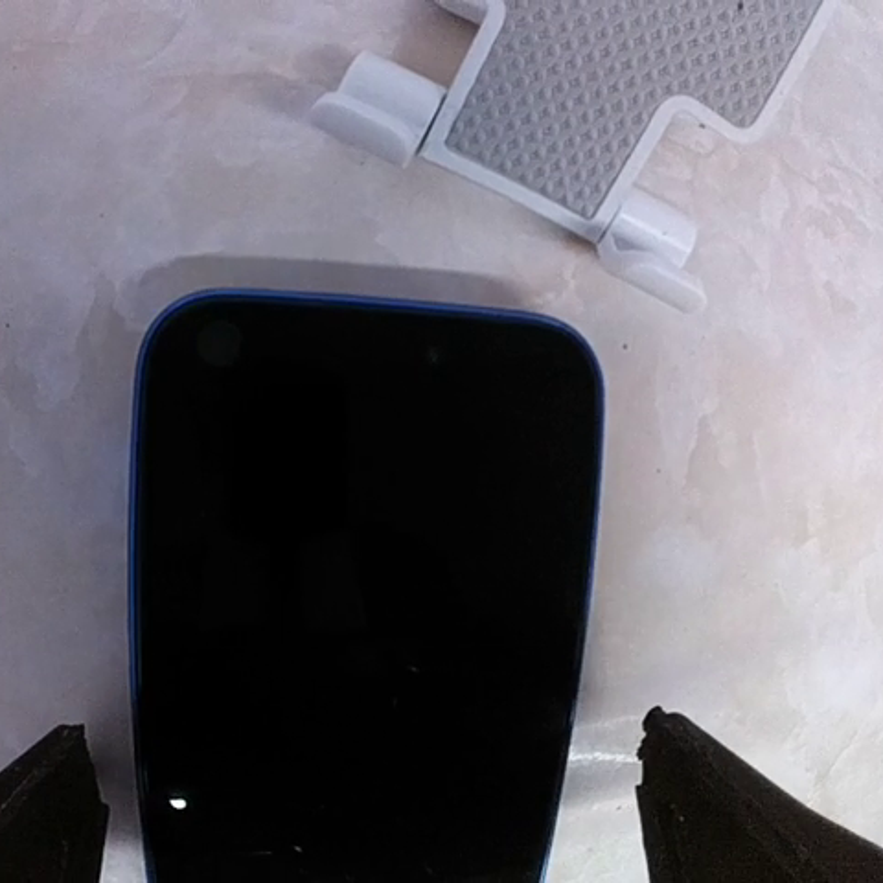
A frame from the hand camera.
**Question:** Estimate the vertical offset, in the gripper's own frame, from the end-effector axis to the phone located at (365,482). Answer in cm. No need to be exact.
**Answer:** 4 cm up

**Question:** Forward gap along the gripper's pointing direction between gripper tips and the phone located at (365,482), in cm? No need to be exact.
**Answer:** 2 cm

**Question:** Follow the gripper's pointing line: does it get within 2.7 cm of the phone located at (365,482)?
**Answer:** no

